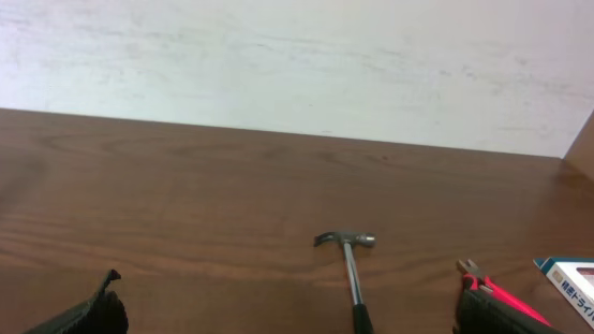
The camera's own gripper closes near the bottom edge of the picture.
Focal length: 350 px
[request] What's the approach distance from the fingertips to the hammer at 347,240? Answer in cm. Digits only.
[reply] 25.0
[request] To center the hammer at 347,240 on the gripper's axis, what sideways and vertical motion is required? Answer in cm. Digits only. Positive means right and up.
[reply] (6.3, -13.3)
